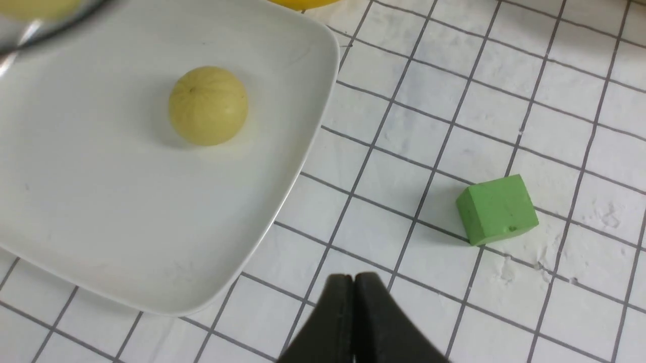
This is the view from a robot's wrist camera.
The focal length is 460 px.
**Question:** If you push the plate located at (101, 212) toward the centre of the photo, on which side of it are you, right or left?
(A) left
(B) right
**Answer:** A

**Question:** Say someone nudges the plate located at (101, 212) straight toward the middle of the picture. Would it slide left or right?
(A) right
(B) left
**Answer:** A

